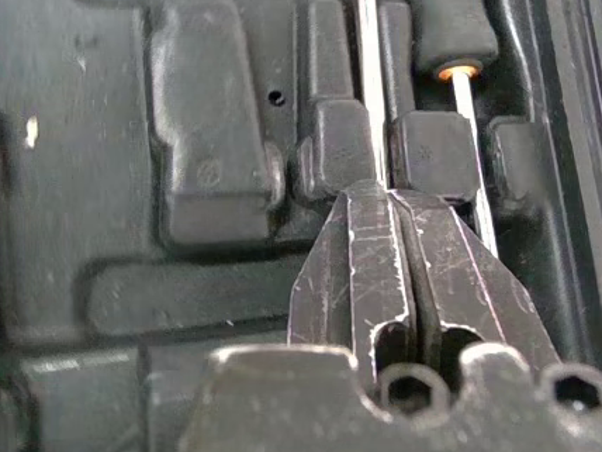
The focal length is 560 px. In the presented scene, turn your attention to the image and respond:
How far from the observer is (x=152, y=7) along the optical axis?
0.122 m

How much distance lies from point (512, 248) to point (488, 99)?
3.5 cm

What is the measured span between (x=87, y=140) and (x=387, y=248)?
0.072 meters

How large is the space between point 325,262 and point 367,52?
5.8cm

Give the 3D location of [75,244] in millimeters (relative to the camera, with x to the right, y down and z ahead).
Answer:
(-44, 3, 112)

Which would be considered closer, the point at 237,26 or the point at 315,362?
the point at 315,362

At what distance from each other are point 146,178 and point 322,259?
54 millimetres

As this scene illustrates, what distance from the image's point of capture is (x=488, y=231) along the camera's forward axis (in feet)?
0.386

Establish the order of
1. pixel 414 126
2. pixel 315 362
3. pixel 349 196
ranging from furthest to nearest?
1. pixel 414 126
2. pixel 349 196
3. pixel 315 362

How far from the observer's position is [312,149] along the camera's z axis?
0.109m

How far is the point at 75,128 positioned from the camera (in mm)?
116

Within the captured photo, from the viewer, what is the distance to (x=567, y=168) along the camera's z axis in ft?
0.383

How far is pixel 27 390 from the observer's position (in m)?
0.100

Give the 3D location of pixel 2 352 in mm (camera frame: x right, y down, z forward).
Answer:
(-51, 22, 101)

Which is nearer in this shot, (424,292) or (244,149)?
(424,292)

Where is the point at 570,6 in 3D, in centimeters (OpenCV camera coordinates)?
(6.3, -5.1, 12.1)

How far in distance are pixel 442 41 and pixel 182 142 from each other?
0.061m

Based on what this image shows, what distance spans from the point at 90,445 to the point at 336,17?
94mm

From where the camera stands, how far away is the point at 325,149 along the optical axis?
108 millimetres

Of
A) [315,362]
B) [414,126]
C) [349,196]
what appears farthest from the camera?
[414,126]

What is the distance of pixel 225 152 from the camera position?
0.105 m

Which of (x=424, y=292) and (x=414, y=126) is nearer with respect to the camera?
(x=424, y=292)

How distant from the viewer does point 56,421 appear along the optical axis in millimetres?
100
